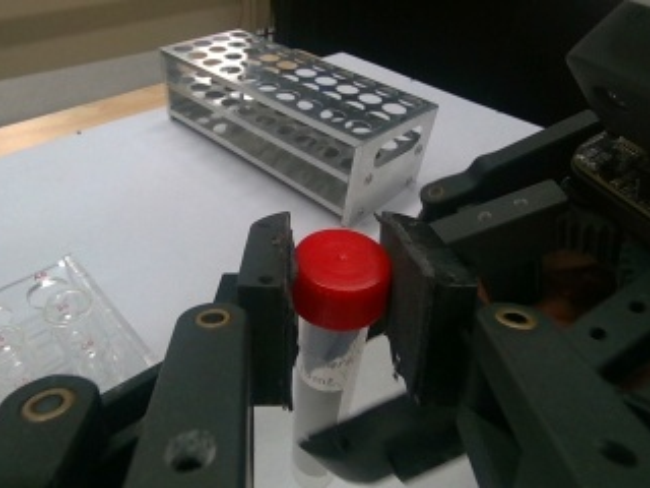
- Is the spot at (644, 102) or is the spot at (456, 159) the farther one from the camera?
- The spot at (456, 159)
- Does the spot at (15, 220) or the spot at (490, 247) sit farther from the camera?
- The spot at (15, 220)
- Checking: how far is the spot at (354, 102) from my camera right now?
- 34.7cm
